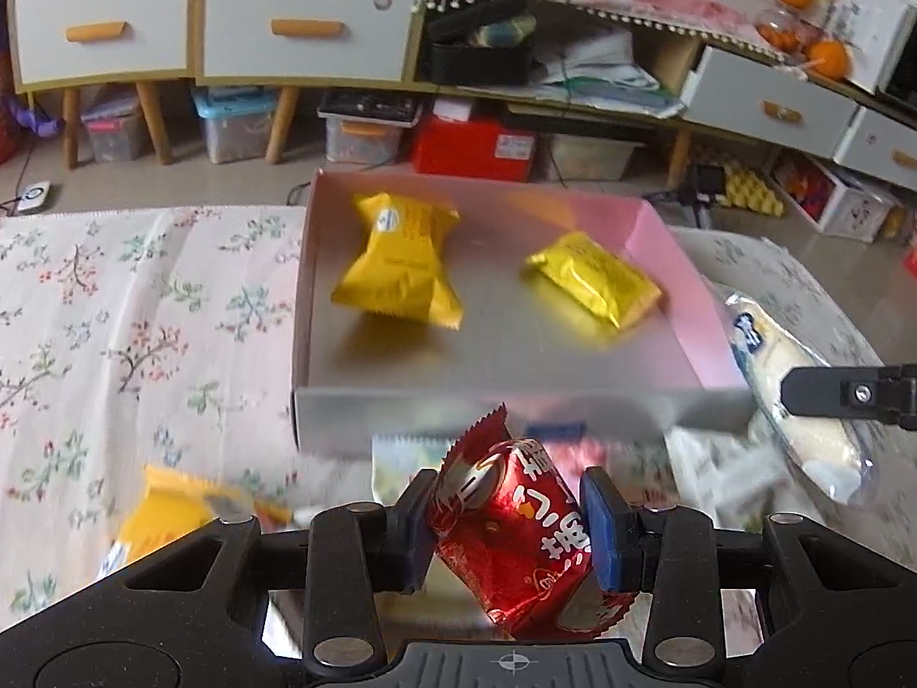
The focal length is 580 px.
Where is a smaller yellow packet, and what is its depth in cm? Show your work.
Position in the image: (593, 287)
Edge pixels: (550, 245), (647, 315)
Span in pixels = sqrt((647 - 550)^2 + (315 - 245)^2) = 120 px
Real span: about 8.1 cm
Distance from the camera = focal length * real span / span in pixels = 580 * 8.1 / 120 = 39.1 cm
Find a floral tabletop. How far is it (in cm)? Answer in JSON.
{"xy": [47, 349], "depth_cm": 26.2}
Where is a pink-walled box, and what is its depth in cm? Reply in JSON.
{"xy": [670, 271], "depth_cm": 40.6}
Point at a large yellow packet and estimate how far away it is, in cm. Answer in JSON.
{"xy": [398, 271], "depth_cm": 31.5}
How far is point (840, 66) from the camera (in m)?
1.137
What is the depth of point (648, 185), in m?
1.276
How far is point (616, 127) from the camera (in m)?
1.139
